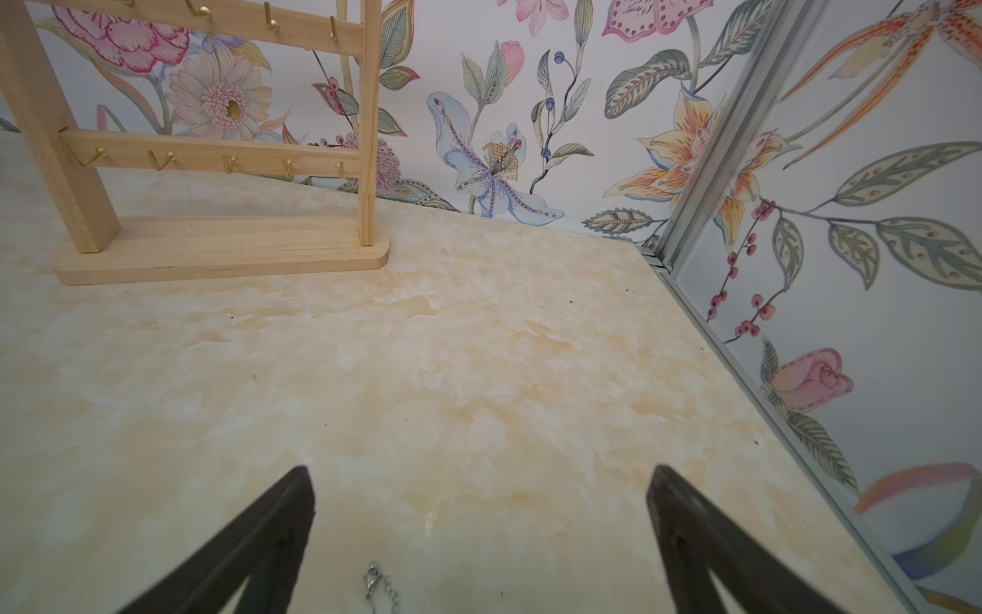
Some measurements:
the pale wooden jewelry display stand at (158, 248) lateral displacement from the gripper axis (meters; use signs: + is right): -0.267
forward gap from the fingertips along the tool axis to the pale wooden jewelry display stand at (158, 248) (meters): 0.204
